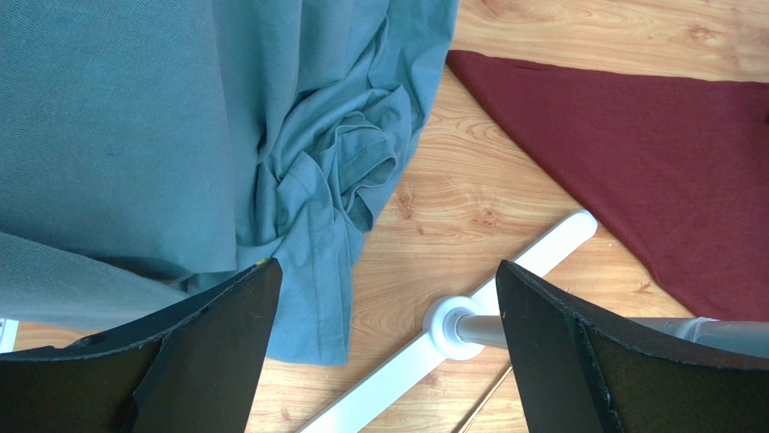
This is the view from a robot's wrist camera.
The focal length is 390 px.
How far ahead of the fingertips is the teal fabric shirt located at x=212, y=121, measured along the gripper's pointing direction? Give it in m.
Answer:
0.064m.
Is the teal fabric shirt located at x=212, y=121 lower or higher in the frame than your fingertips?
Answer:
Higher.
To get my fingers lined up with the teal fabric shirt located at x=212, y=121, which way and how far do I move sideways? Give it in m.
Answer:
Left: 0.080m.
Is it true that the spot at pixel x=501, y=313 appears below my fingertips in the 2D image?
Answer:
Yes.
